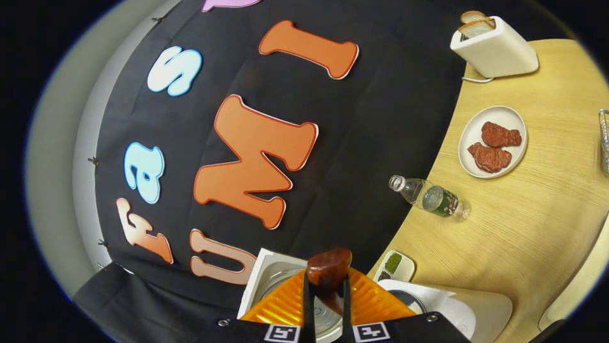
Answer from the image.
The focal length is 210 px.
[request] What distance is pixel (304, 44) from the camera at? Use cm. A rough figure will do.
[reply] 50 cm or so.
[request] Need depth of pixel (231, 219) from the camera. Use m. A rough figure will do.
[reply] Roughly 0.63 m from the viewpoint.
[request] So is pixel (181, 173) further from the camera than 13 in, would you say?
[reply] yes
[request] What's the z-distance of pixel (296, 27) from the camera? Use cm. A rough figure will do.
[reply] Depth: 48 cm.
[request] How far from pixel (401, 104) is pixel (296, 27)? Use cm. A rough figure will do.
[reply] 43 cm
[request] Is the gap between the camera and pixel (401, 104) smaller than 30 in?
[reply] yes
